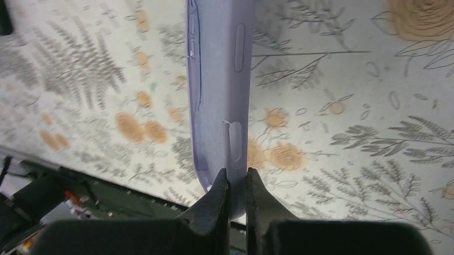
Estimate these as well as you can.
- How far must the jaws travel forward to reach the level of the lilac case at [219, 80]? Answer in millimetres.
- 15 mm.
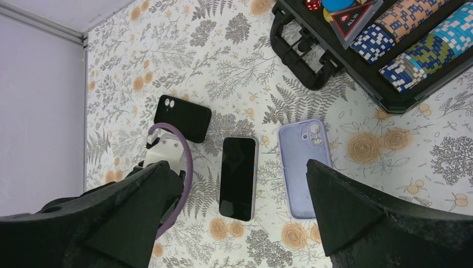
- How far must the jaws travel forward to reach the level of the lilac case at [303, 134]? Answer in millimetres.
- 167 mm.
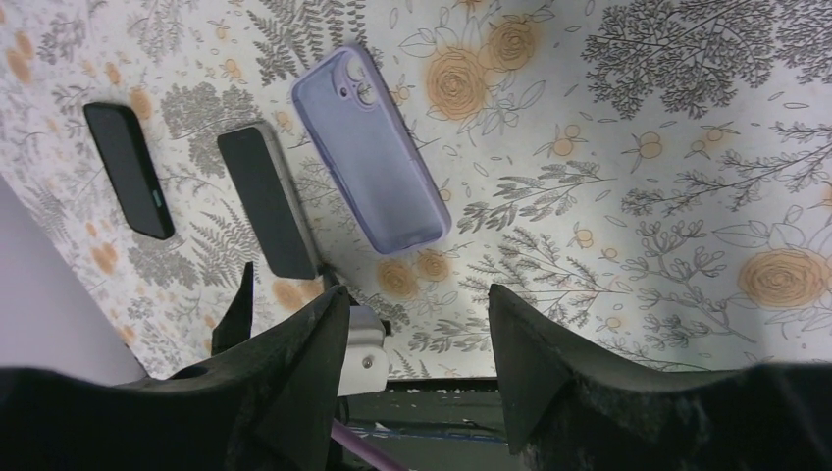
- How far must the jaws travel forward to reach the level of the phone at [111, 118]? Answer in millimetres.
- 286 mm.
